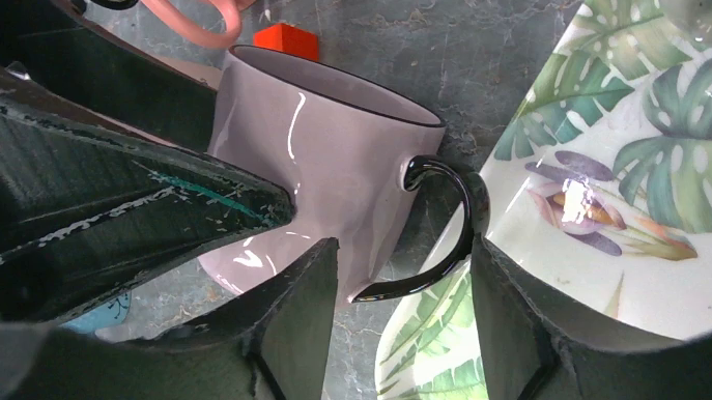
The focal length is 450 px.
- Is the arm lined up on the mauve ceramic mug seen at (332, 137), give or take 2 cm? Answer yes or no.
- No.
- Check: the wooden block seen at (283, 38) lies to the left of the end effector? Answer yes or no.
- Yes.
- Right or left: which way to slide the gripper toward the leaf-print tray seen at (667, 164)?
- Right.
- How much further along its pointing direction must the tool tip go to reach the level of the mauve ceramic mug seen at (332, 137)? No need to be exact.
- 2 cm.
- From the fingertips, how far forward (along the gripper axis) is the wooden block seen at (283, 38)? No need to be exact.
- 13 cm.
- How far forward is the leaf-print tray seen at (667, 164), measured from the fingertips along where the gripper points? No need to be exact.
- 2 cm.
